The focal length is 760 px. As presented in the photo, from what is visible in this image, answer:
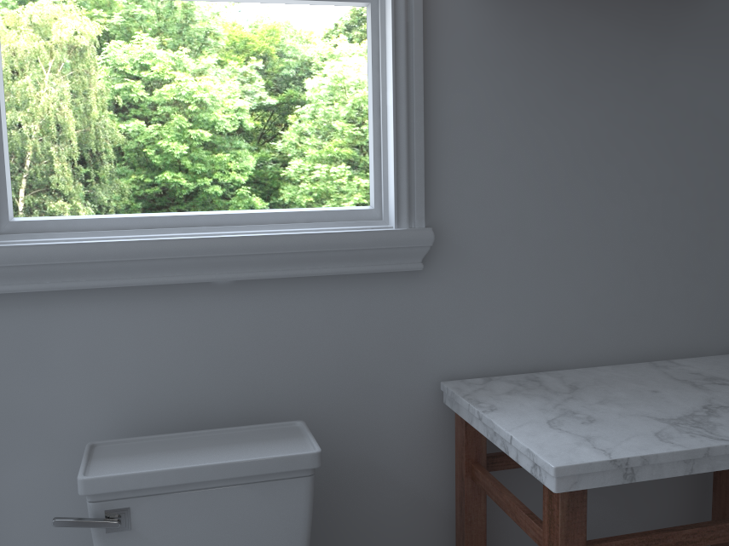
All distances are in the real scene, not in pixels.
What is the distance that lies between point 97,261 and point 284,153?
12554 millimetres

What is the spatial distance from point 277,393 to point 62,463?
0.47m

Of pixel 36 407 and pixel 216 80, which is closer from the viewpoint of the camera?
pixel 36 407

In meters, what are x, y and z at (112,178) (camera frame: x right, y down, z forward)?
(-4.43, -1.67, 13.26)

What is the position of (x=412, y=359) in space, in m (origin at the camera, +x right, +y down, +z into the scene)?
(0.11, 0.20, 1.78)

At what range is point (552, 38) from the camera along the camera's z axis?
1765 mm

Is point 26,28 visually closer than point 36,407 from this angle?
No

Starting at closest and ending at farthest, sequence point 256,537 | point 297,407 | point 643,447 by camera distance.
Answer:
point 643,447 → point 256,537 → point 297,407

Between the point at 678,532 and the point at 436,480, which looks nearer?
the point at 678,532

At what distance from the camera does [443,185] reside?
174 centimetres

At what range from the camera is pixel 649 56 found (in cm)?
184

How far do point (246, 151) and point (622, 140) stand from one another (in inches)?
488

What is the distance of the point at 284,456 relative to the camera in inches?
56.6

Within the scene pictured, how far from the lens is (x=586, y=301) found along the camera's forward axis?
188 centimetres

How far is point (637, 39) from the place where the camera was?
1.82 metres

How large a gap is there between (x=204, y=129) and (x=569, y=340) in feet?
41.2

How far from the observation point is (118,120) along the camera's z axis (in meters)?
13.3

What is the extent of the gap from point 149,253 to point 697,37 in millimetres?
1409

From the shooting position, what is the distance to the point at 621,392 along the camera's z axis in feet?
5.51

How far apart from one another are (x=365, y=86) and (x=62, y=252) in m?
13.0

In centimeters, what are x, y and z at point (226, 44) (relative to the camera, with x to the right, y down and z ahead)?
(-253, -418, 1374)

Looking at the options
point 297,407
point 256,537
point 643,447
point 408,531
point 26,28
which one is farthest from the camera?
point 26,28

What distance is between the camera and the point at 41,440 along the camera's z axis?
5.20ft
